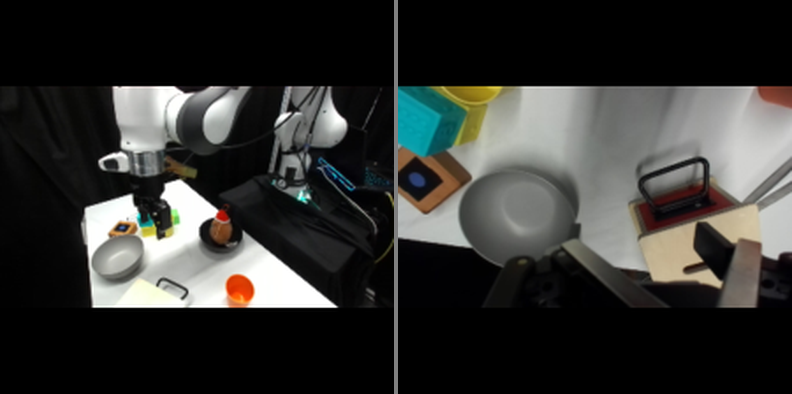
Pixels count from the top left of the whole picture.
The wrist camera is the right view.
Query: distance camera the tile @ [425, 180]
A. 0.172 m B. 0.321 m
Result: B
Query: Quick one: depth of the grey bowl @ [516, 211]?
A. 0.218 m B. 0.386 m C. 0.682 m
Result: B
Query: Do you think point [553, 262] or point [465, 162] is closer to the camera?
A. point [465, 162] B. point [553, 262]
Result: B
